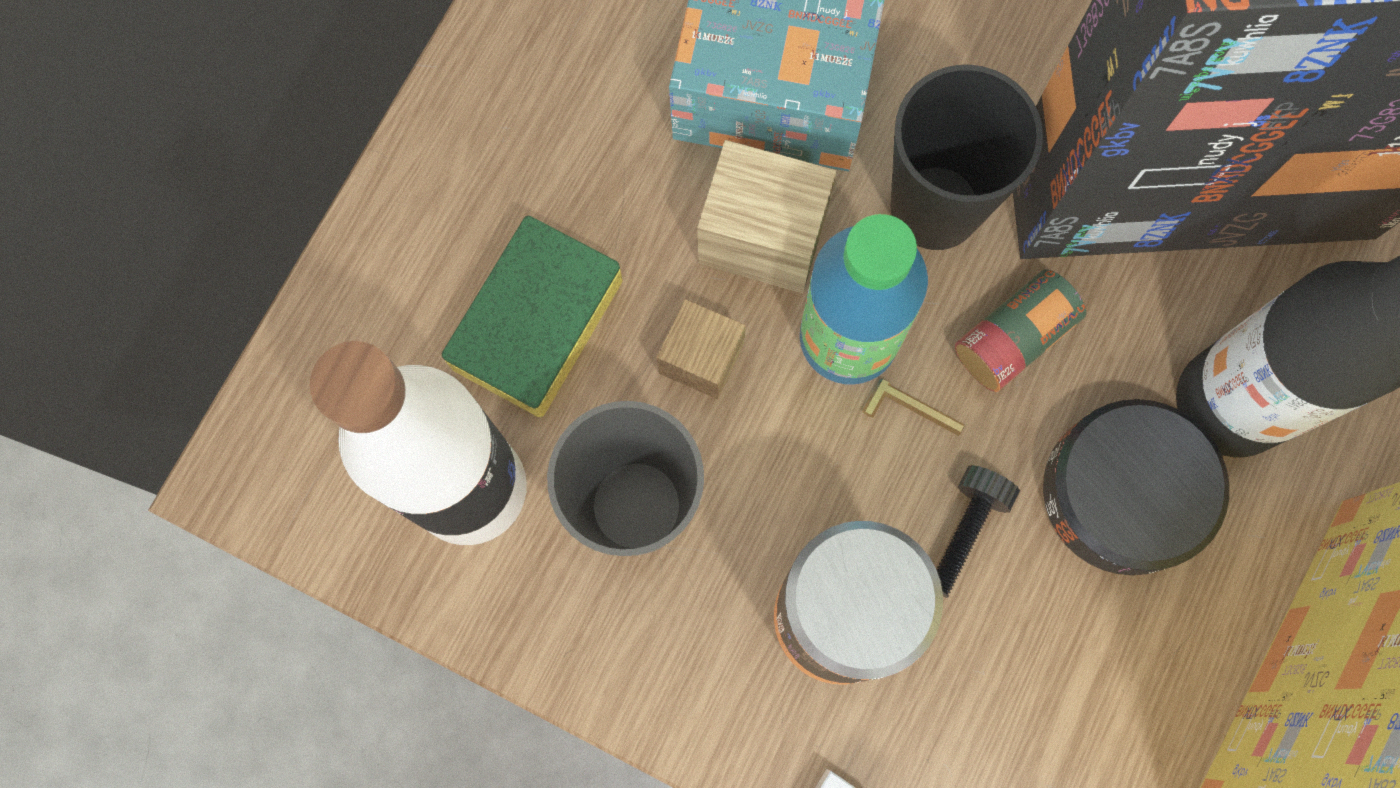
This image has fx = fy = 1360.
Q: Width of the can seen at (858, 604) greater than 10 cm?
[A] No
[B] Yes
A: [A] No
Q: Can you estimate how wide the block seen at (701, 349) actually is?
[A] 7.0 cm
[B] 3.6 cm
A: [B] 3.6 cm
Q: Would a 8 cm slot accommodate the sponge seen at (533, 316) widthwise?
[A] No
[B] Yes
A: [B] Yes
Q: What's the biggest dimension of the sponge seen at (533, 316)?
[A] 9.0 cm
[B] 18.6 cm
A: [A] 9.0 cm
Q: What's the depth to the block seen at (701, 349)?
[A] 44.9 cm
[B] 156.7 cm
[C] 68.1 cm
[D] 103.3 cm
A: [C] 68.1 cm
